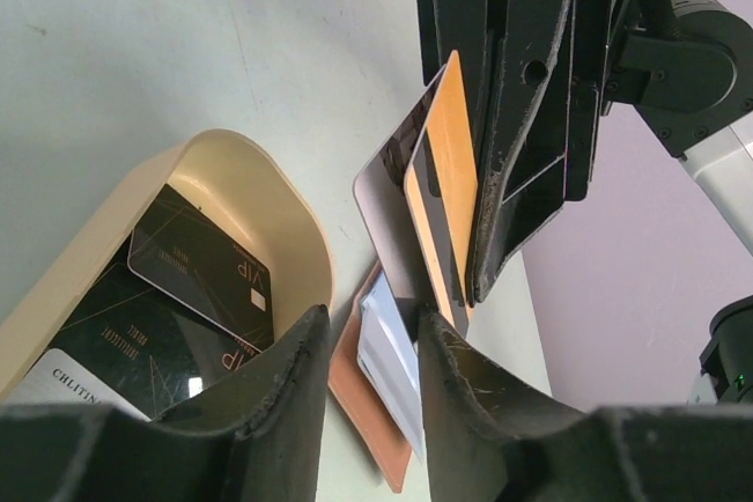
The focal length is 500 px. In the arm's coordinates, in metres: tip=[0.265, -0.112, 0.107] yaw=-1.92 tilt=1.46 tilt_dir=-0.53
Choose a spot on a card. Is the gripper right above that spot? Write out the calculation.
Card: pixel (189, 258)
Where the gripper would land: (187, 356)
Error right in the picture ≈ -0.006 m
Error up in the picture ≈ 0.038 m
Picture right, in the arm's axes = (cos(yaw), sin(yaw)) = (cos(-1.92), sin(-1.92)) = (-0.342, -0.940)
Picture up, in the arm's axes = (-sin(yaw), cos(yaw)) = (0.940, -0.342)
Move = error right × picture right + error up × picture up = -0.006 × (-0.342, -0.940) + 0.038 × (0.940, -0.342) = (0.038, -0.007) m
Goal = tip + move = (0.265, -0.112) + (0.038, -0.007) = (0.303, -0.119) m
Length of the move = √(0.038² + (-0.007)²) = 0.039 m
Lined up (within 0.02 m)? 0.039 ≥ 0.02, so no
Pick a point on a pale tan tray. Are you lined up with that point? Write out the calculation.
Pale tan tray: pixel (220, 169)
Where the gripper would land: (187, 356)
Error right in the picture ≈ 0.000 m
Error up in the picture ≈ 0.086 m
Picture right, in the arm's axes = (cos(yaw), sin(yaw)) = (cos(-1.92), sin(-1.92)) = (-0.342, -0.940)
Picture up, in the arm's axes = (-sin(yaw), cos(yaw)) = (0.940, -0.342)
Move = error right × picture right + error up × picture up = 0.000 × (-0.342, -0.940) + 0.086 × (0.940, -0.342) = (0.081, -0.029) m
Goal = tip + move = (0.265, -0.112) + (0.081, -0.029) = (0.346, -0.141) m
Length of the move = √(0.081² + (-0.029)²) = 0.086 m
Lined up (within 0.02 m)? 0.086 ≥ 0.02, so no
